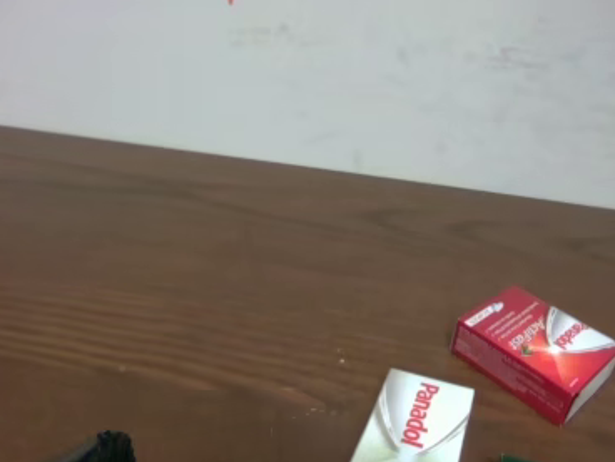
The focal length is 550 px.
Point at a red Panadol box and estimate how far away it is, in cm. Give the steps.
Location: (547, 355)
Edges: (479, 308), (595, 390)
Apparent size = √((595 − 479)² + (390 − 308)²) = 142 px
Physical size ≈ 8.8 cm
Distance from the camera = focal length × physical size ÷ apparent size = 550 × 8.8 ÷ 142 = 34.1 cm
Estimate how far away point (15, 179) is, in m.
0.521
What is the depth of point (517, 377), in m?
0.338
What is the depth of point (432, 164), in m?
0.600
